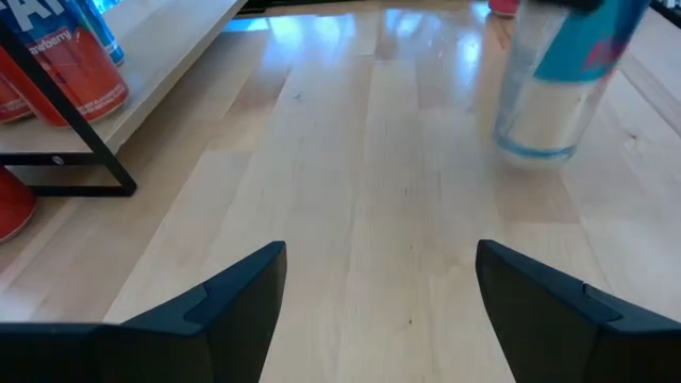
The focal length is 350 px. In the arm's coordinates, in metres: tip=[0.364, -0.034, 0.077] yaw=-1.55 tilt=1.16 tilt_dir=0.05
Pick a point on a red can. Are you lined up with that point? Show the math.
Red can: at (17, 112)
Spot straight below the gripper: (378, 360)
Offset right in the picture ≈ -0.265 m
Offset up in the picture ≈ 0.170 m
Picture right, in the arm's axes = (cos(yaw), sin(yaw)) = (cos(-1.55), sin(-1.55)) = (0.021, -1.000)
Picture up, in the arm's axes = (-sin(yaw), cos(yaw)) = (1.000, 0.021)
Move = offset right × picture right + offset up × picture up = -0.265 × (0.021, -1.000) + 0.170 × (1.000, 0.021) = (0.164, 0.269) m
New position = tip + move = (0.364, -0.034) + (0.164, 0.269) = (0.528, 0.235) m
Distance to move = √(0.164² + 0.269²) = 0.315 m
Lined up (within 0.02 m)? 0.315 ≥ 0.02, so no
